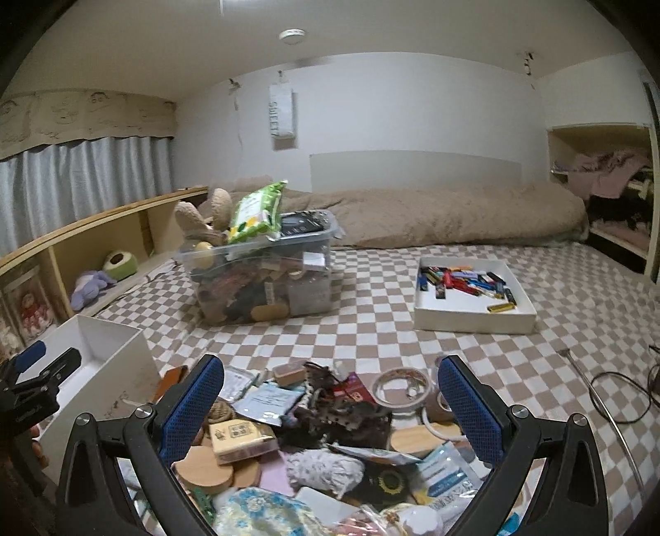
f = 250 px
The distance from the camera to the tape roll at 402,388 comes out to 35.2 centimetres.
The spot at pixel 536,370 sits 31.1 centimetres from the camera.
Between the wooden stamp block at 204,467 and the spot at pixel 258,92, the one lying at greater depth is the spot at pixel 258,92.
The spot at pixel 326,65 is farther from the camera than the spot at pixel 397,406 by 65.2 centimetres.
